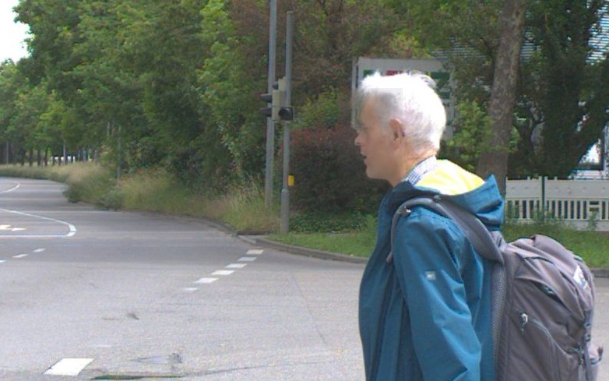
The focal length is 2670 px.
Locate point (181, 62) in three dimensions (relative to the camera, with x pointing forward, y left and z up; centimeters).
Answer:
(7176, 333, 342)

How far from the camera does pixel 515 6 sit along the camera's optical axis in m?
52.6

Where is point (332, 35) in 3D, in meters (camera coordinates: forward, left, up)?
(61.36, -0.65, 3.53)

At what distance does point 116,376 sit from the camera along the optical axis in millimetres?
18723

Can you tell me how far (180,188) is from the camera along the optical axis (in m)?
76.9

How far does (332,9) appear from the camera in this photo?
59192 mm

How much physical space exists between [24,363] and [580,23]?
114ft

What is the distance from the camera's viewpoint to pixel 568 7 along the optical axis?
5302 centimetres

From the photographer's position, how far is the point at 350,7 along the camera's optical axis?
5910cm

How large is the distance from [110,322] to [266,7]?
3550cm

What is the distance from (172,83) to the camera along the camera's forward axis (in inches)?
2940

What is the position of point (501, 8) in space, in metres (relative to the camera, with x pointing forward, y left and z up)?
(52.90, -3.89, 3.58)

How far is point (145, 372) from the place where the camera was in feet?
62.5

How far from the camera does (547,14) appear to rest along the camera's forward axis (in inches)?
1841
